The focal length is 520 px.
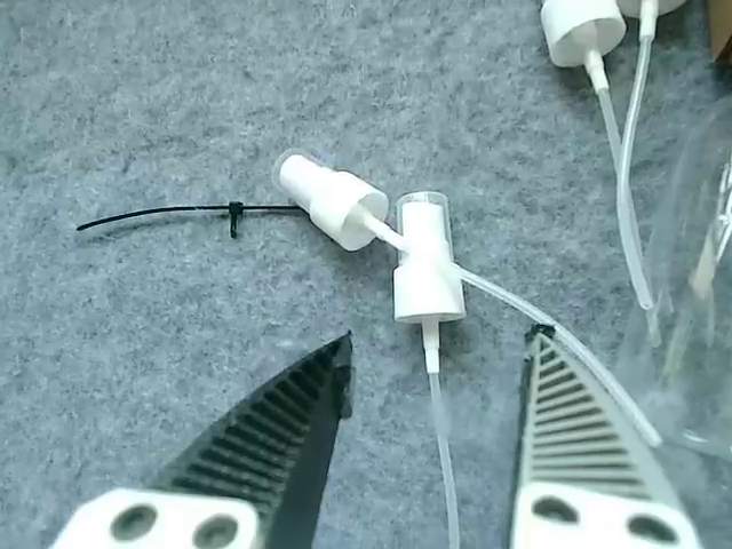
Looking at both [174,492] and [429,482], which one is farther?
[429,482]

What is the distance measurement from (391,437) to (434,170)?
9.6 centimetres

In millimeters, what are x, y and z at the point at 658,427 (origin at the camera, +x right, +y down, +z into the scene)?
(88, 46, 156)

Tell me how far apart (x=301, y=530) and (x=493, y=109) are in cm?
15.0

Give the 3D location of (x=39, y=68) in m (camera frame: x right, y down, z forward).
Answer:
(-0.164, -0.104, 0.259)

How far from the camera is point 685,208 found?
0.16 metres

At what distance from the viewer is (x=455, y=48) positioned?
193 mm

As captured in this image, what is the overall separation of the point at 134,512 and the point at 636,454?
80 mm

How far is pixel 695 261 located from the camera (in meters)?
0.16

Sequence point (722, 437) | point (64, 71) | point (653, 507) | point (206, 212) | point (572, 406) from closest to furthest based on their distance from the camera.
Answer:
point (653, 507) < point (572, 406) < point (722, 437) < point (206, 212) < point (64, 71)

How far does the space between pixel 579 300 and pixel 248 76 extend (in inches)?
6.25

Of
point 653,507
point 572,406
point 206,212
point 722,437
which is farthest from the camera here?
point 206,212

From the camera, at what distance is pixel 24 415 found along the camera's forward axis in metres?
0.23

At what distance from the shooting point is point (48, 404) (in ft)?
0.74

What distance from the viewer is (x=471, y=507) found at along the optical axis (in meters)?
0.17

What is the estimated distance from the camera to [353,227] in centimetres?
17.2

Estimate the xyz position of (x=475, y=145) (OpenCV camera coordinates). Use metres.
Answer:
(0.039, -0.046, 0.185)

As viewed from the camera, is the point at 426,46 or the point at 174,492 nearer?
the point at 174,492

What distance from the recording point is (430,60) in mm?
195

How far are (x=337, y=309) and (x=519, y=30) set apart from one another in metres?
0.12

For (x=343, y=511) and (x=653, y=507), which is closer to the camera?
(x=653, y=507)

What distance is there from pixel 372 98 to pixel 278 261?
7.3 centimetres

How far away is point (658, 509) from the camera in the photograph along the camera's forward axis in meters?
0.07
